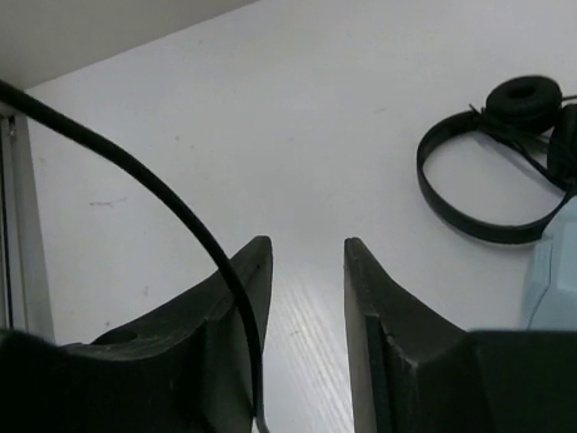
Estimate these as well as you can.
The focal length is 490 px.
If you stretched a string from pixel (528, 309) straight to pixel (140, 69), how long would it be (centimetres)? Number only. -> 55
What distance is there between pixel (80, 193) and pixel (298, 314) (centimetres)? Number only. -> 28
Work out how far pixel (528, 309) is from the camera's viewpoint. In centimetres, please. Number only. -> 31
